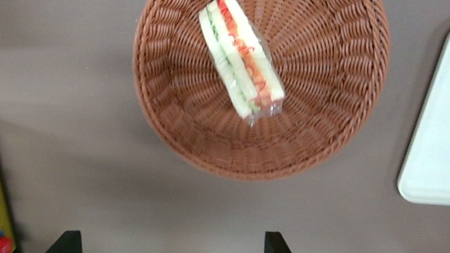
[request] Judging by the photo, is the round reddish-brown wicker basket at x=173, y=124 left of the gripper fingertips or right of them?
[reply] left
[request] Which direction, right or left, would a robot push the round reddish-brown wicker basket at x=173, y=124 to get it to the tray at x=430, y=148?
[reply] right
